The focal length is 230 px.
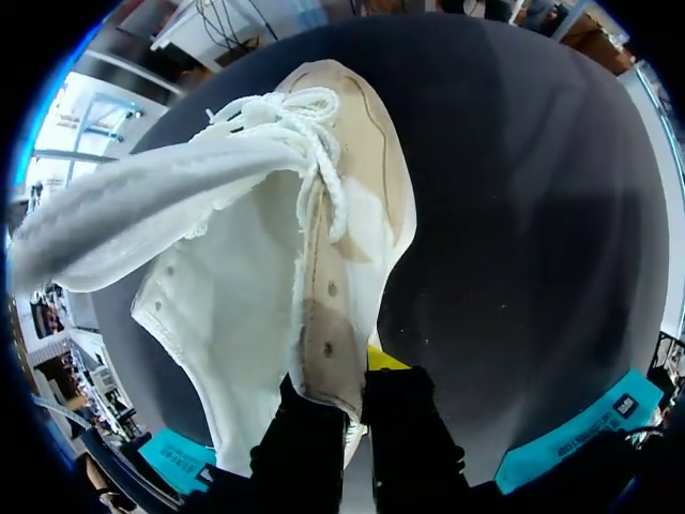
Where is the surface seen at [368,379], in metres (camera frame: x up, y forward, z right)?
(-0.046, 0.081, 0.004)

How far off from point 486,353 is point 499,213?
0.137m

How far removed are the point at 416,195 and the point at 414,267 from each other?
0.061 m

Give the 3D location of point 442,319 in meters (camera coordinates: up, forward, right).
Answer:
(-0.051, 0.190, 0.077)

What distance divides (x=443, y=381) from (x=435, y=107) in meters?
0.271

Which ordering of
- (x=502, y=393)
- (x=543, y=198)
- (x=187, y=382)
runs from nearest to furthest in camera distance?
(x=543, y=198) < (x=502, y=393) < (x=187, y=382)

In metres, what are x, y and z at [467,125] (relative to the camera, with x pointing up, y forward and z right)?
(0.131, 0.166, 0.104)

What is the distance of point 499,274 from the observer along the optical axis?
0.178 metres

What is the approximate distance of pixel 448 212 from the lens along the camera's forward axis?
17.9 cm

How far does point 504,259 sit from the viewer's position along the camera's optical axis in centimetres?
17.6

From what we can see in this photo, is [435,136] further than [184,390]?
No

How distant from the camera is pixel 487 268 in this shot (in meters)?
0.179

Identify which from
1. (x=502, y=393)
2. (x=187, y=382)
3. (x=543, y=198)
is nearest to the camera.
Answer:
(x=543, y=198)

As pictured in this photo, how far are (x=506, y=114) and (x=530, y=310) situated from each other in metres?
0.205

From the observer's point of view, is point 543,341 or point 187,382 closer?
point 543,341

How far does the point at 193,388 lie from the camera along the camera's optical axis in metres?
0.251

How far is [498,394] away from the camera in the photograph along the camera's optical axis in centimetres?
18.9

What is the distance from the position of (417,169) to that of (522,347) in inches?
8.33

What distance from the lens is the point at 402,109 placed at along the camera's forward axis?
0.566 feet

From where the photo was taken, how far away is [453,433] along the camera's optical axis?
0.202 m

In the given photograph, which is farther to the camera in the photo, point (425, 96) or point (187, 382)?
point (187, 382)

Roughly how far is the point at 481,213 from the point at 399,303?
109 millimetres

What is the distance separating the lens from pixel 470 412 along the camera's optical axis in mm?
196
